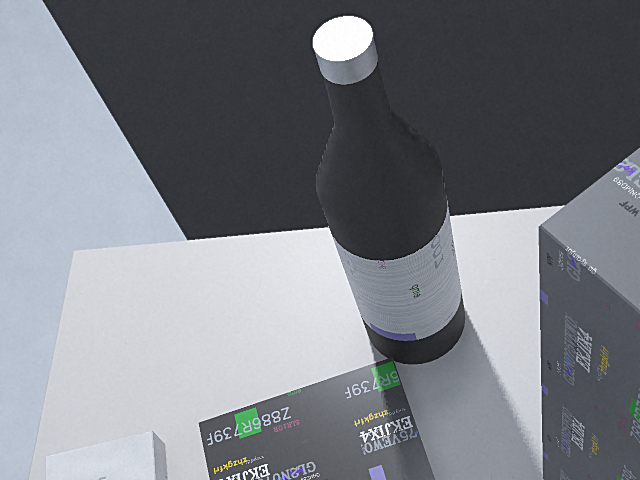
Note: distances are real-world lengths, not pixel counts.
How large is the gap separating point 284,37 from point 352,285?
318 millimetres

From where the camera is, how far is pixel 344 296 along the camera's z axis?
73.0 centimetres

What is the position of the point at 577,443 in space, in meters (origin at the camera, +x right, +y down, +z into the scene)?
(0.140, 0.111, 0.504)

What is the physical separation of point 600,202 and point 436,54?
52.3 cm

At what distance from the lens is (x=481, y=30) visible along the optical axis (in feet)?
2.743

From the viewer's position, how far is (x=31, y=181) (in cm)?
201.6

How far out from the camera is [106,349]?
74.9 centimetres

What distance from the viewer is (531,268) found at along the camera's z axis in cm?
70.9

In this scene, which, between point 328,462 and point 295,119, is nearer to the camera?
point 328,462

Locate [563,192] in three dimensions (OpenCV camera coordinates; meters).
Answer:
(0.274, -0.053, 1.042)

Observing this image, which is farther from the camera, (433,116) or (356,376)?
(433,116)

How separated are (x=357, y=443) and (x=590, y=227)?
33.7 centimetres

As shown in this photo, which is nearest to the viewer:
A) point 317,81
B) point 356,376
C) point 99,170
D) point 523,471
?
point 523,471

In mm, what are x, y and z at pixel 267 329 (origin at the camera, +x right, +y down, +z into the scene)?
(-41, 70, 728)

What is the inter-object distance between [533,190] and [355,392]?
0.456m

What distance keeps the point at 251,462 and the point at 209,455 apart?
3.3 centimetres

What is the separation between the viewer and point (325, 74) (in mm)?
467

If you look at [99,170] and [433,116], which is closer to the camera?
[433,116]

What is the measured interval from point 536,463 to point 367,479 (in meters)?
0.115

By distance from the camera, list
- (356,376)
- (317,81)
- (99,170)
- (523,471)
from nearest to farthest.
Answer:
(523,471) → (356,376) → (317,81) → (99,170)

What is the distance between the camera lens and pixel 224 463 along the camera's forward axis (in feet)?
2.183

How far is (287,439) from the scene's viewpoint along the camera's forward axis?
665mm

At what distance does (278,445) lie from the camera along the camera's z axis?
664 mm
